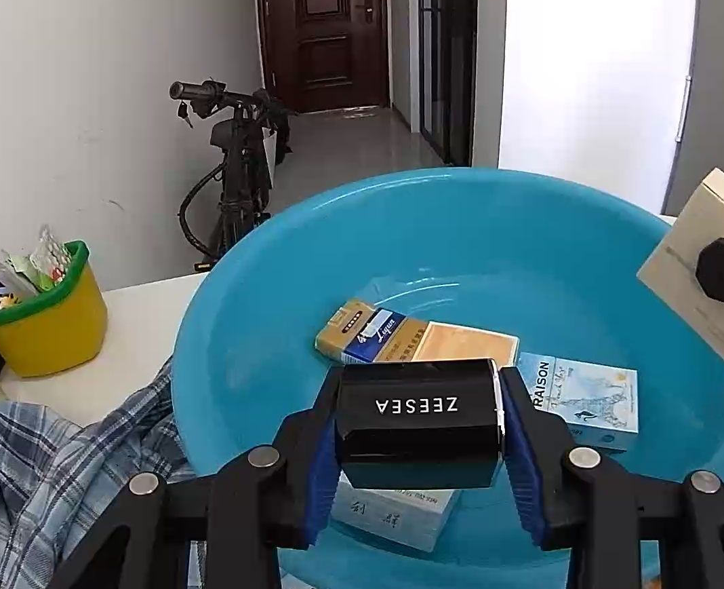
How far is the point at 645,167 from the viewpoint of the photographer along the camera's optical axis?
1.512 metres

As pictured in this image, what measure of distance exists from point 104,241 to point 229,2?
7.245 feet

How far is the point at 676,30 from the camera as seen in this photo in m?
1.103

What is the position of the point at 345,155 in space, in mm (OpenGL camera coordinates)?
(-139, 1015, -2943)

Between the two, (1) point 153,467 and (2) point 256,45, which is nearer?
(1) point 153,467

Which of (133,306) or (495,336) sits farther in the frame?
(133,306)

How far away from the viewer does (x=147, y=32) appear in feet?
3.713

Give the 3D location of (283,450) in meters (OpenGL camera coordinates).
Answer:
(-0.018, -0.034, -0.086)

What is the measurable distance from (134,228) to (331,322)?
110.3 centimetres

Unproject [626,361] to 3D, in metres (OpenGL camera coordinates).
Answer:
(0.196, -0.054, -0.265)

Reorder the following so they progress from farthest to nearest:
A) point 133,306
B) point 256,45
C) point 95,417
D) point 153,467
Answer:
point 256,45 > point 133,306 > point 95,417 > point 153,467

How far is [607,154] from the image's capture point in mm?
1472

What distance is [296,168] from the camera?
280.3 cm

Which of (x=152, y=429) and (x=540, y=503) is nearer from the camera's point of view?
(x=540, y=503)

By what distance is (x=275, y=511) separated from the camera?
0.070m

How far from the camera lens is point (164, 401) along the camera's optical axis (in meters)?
0.272

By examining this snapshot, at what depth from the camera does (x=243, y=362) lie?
0.246 metres

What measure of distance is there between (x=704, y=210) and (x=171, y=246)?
1.597 metres

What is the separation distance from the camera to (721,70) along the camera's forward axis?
102.5 cm

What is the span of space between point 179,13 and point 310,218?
1766mm

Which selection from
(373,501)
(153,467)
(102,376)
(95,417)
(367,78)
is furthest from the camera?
(367,78)

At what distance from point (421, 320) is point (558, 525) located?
254 mm

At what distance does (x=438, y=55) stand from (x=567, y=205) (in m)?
2.583
